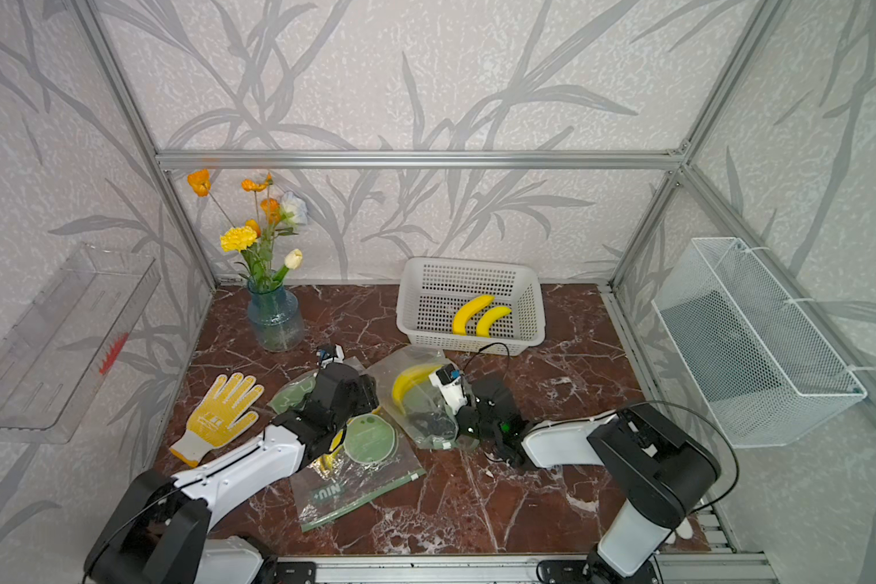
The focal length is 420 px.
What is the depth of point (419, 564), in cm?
78.5
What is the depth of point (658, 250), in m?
1.094
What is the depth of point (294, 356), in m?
1.080
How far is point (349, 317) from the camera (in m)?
1.157
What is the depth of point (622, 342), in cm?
112.0
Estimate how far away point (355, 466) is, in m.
0.877
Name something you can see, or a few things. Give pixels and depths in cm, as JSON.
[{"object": "artificial flower bouquet", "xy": [254, 241], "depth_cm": 88.0}, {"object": "yellow work glove", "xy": [224, 414], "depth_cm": 95.8}, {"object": "blue glass vase", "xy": [275, 318], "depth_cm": 100.0}]
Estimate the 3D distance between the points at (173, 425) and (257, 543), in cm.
42.7
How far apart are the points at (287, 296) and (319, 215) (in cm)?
24.0
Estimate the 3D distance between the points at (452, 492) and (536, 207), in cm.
72.3
